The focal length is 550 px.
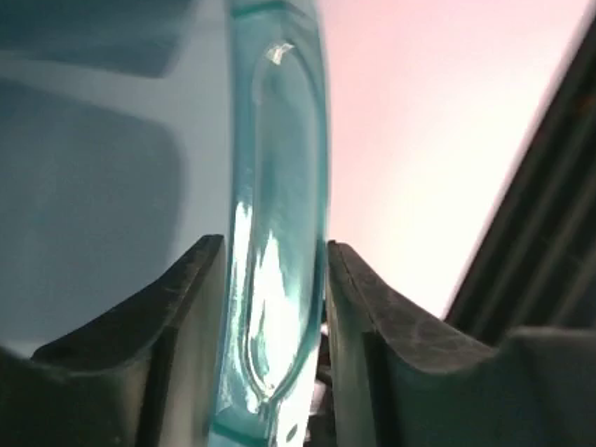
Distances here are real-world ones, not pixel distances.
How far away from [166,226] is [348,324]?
0.16m

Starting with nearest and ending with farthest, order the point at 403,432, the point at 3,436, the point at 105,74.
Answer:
the point at 3,436
the point at 403,432
the point at 105,74

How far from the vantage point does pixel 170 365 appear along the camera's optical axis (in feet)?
0.21

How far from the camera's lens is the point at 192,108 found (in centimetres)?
21.8

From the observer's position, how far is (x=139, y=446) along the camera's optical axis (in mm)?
62

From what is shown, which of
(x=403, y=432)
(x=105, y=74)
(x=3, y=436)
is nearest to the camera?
(x=3, y=436)

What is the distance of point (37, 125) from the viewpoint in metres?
0.23

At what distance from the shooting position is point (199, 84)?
21.3cm

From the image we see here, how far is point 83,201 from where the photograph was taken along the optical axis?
0.23 meters

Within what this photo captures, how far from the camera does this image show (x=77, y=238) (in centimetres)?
23.2

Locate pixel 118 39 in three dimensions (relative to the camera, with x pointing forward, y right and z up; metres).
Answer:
(0.215, -0.072, 0.074)

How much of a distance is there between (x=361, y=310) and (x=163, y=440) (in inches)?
1.73

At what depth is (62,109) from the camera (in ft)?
0.74

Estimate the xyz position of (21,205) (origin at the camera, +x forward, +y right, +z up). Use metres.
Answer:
(0.231, -0.118, 0.008)

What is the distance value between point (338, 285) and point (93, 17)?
6.49 inches

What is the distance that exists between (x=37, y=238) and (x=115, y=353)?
0.595ft

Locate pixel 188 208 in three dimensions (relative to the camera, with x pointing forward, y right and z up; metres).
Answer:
(0.229, -0.046, 0.007)

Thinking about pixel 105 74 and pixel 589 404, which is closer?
pixel 589 404

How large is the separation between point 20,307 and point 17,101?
0.09 metres

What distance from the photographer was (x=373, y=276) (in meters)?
0.11

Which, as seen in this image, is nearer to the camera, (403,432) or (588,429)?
(588,429)

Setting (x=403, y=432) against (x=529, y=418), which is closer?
(x=529, y=418)
